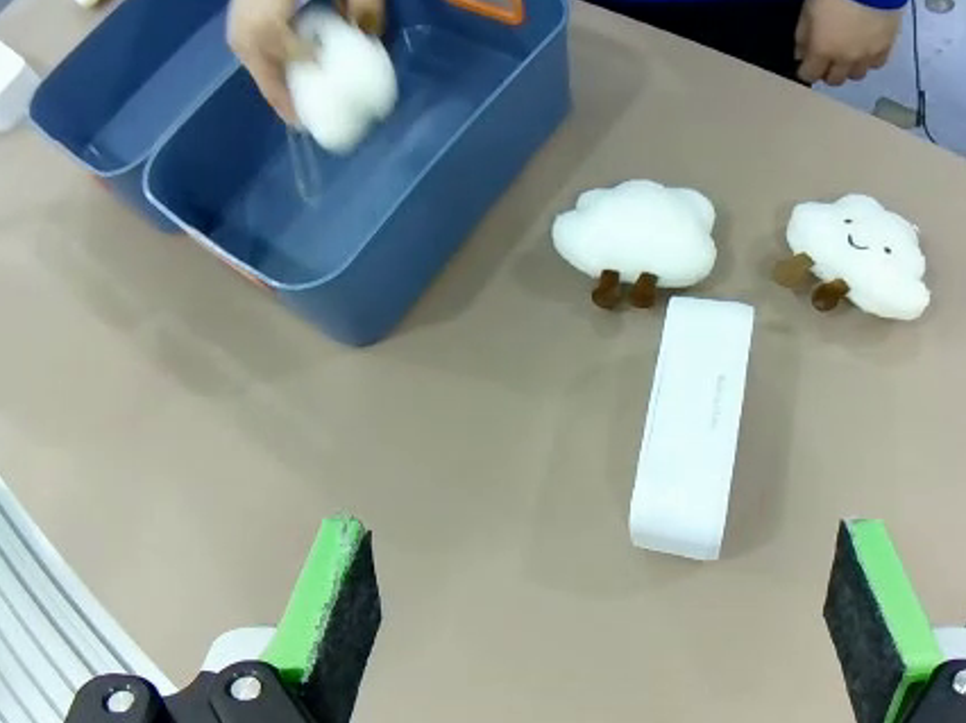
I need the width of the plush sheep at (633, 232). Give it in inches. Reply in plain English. A gripper closing on the plush sheep at (633, 232) needs an opening of about 3.8 inches.
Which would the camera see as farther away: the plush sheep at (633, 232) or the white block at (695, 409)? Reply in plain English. Given the plush sheep at (633, 232) and the white block at (695, 409), the farther one from the lens is the plush sheep.
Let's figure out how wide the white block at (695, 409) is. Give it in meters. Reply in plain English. For the white block at (695, 409), the width is 0.047 meters.
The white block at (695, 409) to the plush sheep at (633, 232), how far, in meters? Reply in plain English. The distance of the white block at (695, 409) from the plush sheep at (633, 232) is about 0.134 meters.
